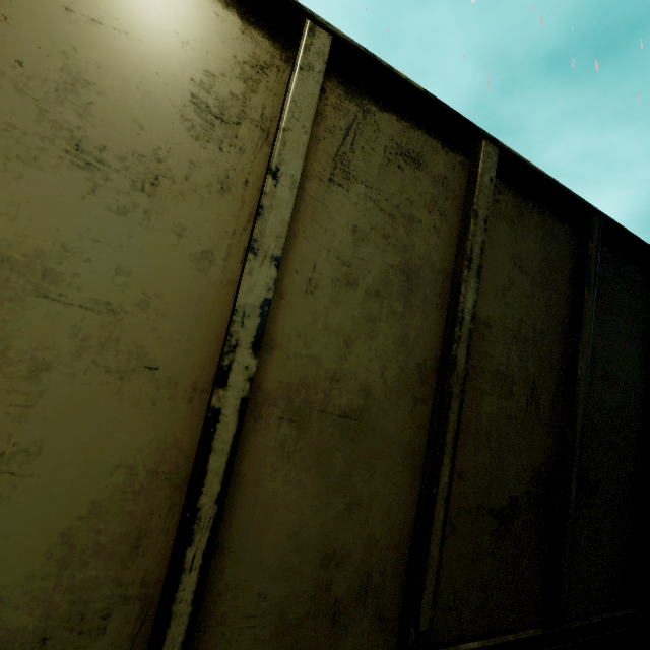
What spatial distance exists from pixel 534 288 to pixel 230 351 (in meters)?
2.04

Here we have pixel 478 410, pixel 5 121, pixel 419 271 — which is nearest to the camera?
pixel 5 121

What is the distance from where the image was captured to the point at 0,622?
101 cm

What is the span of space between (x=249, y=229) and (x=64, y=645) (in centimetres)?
160

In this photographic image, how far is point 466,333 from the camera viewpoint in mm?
1794

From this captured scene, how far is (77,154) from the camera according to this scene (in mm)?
1149

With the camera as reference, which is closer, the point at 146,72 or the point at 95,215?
the point at 95,215

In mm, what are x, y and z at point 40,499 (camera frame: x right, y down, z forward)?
(-933, 570, 1064)

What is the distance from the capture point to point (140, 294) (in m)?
1.21

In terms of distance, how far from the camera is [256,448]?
1.37 meters

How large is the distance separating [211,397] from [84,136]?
1044 millimetres

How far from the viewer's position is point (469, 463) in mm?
1868

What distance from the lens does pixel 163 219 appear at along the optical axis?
49.4 inches

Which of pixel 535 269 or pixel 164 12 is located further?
pixel 535 269

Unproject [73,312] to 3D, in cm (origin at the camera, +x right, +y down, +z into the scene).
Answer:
(-87, -4, 112)

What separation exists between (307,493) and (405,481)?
0.55 metres

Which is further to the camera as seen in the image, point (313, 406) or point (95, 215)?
point (313, 406)

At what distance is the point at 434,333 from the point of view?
1.80 meters

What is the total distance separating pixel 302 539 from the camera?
1.43 m

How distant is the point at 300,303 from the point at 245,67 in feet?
3.45

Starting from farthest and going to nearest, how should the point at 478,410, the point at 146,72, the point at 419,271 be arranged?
1. the point at 478,410
2. the point at 419,271
3. the point at 146,72

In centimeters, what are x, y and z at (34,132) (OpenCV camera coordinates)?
(-99, -65, 110)

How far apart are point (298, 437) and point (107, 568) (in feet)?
2.60
